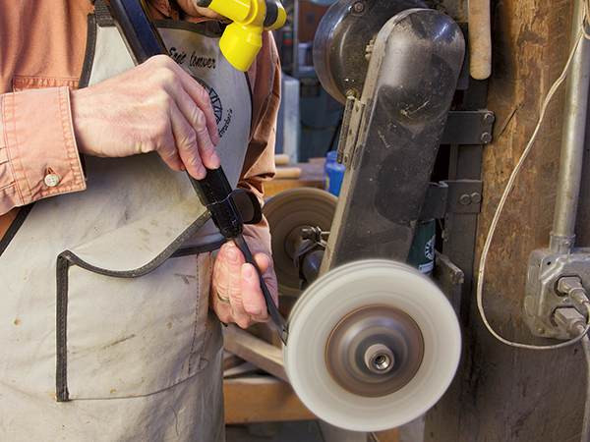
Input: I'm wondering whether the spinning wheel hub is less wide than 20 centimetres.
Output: Yep
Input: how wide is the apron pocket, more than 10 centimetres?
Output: Yep
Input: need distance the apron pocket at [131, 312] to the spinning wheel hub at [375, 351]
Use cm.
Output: 25 centimetres
